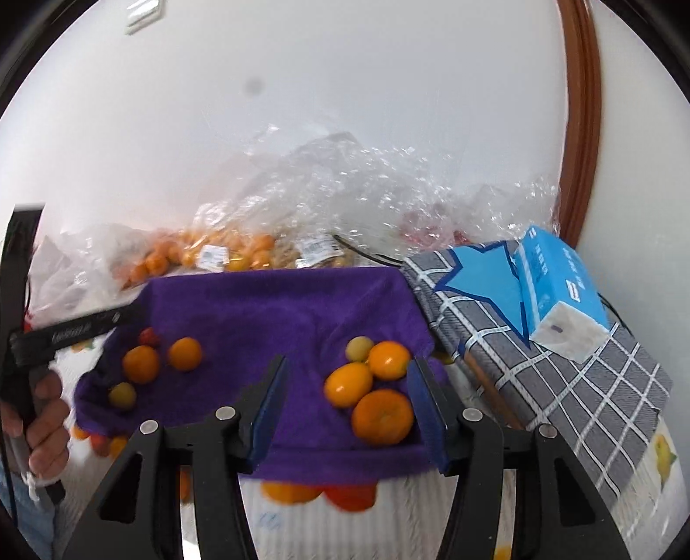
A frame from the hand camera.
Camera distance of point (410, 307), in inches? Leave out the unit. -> 9.7
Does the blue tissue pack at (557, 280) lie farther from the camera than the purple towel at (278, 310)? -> No
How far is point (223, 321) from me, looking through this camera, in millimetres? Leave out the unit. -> 279
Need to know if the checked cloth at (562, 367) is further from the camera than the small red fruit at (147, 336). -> No
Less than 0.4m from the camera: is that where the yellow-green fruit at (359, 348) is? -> Yes
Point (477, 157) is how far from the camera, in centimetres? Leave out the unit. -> 38.6
